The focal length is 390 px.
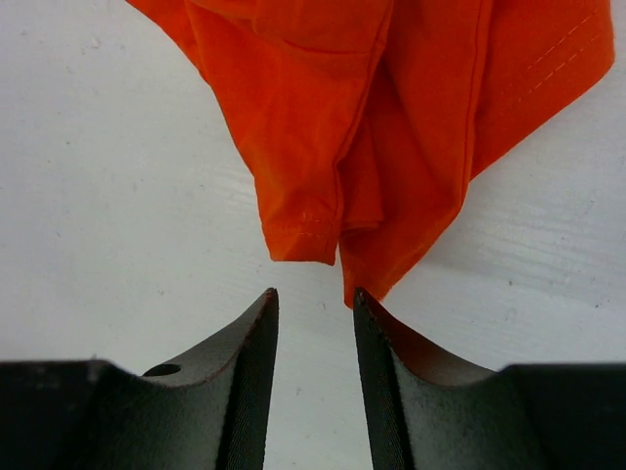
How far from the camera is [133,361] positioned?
266 millimetres

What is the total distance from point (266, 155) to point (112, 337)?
0.196 m

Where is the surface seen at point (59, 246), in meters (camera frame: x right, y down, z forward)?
(-0.167, 0.003, 0.242)

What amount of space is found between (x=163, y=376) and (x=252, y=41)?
0.122 metres

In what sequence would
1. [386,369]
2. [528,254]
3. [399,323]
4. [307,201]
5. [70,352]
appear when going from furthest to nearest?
[70,352], [528,254], [307,201], [399,323], [386,369]

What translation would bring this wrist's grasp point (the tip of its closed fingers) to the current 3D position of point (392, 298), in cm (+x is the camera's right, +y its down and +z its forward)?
(3.6, 1.0, 3.7)

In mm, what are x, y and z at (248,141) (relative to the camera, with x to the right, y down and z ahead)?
(-29, -40, 153)

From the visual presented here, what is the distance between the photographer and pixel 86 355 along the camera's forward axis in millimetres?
281

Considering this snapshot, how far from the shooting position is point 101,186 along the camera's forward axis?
21.2cm

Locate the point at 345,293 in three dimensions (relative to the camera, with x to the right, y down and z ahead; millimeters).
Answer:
(11, 23, 172)

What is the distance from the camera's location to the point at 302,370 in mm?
223

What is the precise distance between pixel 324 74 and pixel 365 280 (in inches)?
3.22

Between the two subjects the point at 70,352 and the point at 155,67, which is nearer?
the point at 155,67

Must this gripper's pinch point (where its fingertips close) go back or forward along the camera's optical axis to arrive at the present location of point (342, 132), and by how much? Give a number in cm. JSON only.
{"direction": "back", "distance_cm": 2.3}

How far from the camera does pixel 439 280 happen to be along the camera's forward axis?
0.175 m

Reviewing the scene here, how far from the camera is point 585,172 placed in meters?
0.141

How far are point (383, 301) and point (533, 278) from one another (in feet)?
0.218

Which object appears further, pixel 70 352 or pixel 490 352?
pixel 70 352

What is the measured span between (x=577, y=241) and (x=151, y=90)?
0.648ft

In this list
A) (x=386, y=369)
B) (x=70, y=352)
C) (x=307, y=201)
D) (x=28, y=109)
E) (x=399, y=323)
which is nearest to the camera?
(x=386, y=369)

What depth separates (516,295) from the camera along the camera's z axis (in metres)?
0.168

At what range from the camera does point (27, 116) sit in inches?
8.17

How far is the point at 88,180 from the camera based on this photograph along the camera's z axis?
21.3 centimetres

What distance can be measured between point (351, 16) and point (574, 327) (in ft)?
0.509

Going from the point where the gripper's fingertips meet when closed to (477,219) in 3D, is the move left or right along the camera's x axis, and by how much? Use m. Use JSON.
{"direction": "right", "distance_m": 0.067}

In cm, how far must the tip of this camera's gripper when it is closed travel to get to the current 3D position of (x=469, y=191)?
7.3

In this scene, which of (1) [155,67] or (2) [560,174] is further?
(1) [155,67]
